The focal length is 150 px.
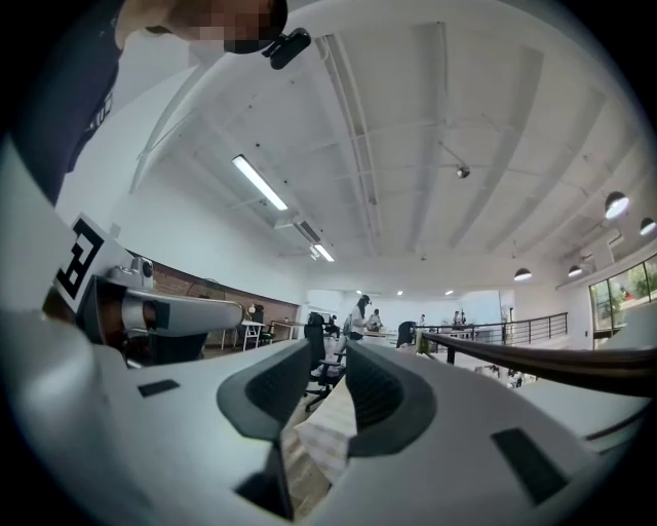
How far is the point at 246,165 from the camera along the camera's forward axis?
188.3 cm

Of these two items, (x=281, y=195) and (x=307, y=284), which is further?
(x=307, y=284)

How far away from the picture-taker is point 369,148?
6.455 ft

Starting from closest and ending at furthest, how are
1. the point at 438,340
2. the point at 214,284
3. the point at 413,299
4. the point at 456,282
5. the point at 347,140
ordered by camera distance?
the point at 438,340
the point at 347,140
the point at 214,284
the point at 456,282
the point at 413,299

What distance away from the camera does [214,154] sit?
2029mm

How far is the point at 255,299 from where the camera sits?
398.2 cm

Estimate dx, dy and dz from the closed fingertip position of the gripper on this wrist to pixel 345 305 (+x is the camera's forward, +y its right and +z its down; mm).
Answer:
(5909, 567, 1582)

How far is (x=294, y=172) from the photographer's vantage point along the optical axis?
2.622 metres

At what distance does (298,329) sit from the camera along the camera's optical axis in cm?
518.2

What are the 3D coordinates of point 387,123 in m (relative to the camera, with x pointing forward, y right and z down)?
(1.774, 0.840, -2.105)

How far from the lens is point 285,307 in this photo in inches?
204.04

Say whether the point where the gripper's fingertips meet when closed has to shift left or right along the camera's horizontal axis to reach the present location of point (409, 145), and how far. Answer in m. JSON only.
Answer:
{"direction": "right", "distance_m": 1.281}

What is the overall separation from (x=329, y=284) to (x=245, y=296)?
3005 millimetres

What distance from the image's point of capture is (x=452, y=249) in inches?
181.27

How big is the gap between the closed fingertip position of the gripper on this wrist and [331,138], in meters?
2.730

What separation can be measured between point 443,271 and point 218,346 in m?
6.980

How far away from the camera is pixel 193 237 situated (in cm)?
247.5

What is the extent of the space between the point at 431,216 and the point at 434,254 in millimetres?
2060

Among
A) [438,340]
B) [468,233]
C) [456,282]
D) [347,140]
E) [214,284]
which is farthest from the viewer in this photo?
[456,282]

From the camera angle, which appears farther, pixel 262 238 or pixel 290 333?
pixel 290 333

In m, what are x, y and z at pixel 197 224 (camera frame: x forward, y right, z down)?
(2.526, -2.712, -0.812)

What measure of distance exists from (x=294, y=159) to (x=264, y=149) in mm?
544

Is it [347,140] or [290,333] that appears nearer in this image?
[347,140]

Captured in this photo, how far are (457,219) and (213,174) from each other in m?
5.900

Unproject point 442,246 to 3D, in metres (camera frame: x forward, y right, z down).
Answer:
(4.710, 3.885, -0.641)

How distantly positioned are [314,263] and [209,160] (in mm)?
4817

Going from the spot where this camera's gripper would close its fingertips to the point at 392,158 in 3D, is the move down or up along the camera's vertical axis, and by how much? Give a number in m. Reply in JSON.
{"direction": "up", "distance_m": 1.909}
